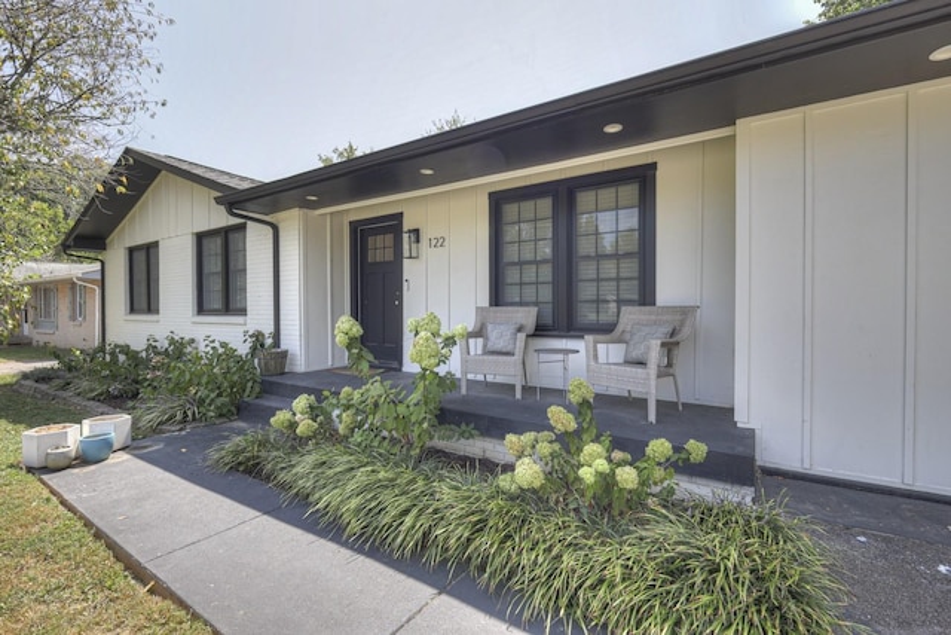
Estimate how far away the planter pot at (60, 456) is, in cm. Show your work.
Endpoints: (45, 458), (75, 458)
Actual span ≈ 23.5 cm
Span in the image = 75 - 45 = 30 px
Focal length ≈ 450 px
Depth = focal length * actual span / span in the image = 450 * 23.5 / 30 = 352.5 cm
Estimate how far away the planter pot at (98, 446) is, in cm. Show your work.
Endpoints: (78, 448), (113, 448)
Actual span ≈ 28.4 cm
Span in the image = 113 - 78 = 35 px
Depth = focal length * actual span / span in the image = 450 * 28.4 / 35 = 365.1 cm
